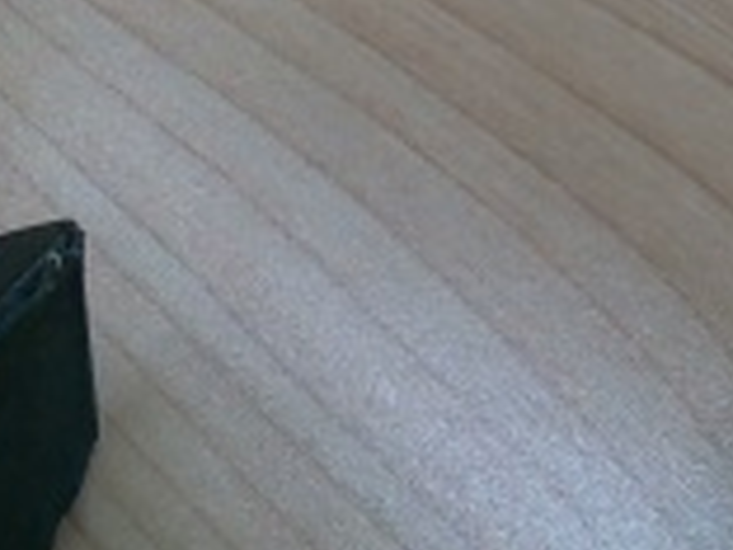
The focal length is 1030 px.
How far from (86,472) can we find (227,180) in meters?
0.035

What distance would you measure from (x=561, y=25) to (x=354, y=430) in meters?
0.057

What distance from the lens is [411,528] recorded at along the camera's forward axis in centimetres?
10.0

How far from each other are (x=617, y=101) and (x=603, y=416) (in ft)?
0.128

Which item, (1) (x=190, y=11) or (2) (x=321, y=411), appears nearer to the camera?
(2) (x=321, y=411)

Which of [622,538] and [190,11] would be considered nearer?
[622,538]

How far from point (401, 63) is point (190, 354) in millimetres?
44

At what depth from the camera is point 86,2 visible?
0.425 ft

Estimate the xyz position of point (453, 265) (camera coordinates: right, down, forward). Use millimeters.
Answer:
(10, -1, 112)

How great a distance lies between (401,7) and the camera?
127 millimetres

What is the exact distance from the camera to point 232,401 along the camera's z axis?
0.106 metres

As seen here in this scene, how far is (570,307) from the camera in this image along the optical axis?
0.109 meters

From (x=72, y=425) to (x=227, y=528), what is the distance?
0.066ft

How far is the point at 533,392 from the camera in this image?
0.105m

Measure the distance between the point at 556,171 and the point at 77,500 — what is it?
0.204 feet

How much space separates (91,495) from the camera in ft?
0.338

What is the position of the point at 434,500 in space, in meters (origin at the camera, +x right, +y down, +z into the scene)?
(0.007, 0.022, 0.101)

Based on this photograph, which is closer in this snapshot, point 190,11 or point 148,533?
point 148,533

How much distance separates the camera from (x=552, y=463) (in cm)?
10.2

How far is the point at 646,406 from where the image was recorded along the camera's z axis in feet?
0.341

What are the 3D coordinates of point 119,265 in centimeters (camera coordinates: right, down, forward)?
(-2.7, -0.1, 11.3)
